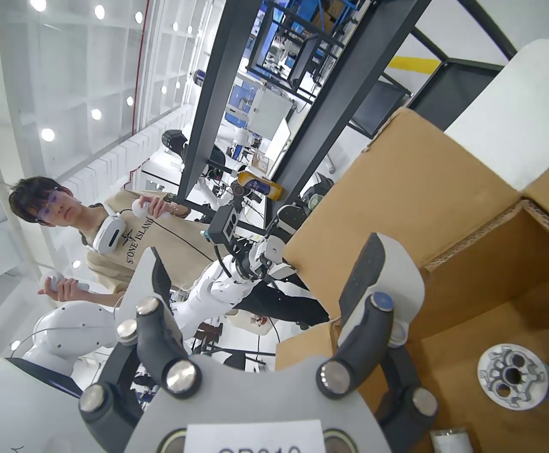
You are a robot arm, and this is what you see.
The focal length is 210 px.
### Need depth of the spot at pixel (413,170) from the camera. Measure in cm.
15.9

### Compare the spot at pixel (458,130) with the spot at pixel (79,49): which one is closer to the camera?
spot at pixel (458,130)

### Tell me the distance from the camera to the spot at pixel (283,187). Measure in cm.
76.0

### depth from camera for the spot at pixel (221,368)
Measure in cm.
6.4

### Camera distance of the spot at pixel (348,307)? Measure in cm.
8.6

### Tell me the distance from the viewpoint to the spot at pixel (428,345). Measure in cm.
28.9

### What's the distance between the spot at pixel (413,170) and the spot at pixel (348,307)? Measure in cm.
13.6

